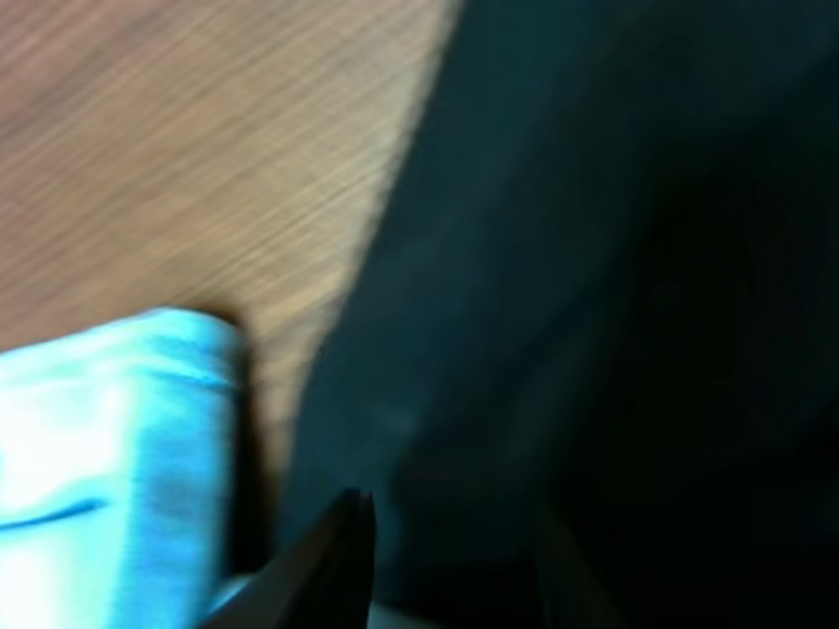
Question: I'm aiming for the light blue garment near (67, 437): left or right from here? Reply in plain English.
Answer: Relative to my fingers, the light blue garment near (67, 437) is on my left.

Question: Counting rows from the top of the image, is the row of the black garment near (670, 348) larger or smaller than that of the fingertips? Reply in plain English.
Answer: The row number is smaller for the black garment near (670, 348).

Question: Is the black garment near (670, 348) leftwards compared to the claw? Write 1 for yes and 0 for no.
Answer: 0

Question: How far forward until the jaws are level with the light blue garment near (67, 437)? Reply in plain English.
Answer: Ignoring sideways offset, the light blue garment near (67, 437) is ahead of the fingertips along the gripper's axis by 5.6 cm.

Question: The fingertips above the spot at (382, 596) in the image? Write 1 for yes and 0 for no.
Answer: 1.

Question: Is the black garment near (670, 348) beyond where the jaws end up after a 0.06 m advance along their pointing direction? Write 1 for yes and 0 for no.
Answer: 0

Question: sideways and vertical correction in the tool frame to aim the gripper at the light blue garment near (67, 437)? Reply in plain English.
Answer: To center the light blue garment near (67, 437) on the tool axis, the gripper moves 10.8 cm left and 2.6 cm down.

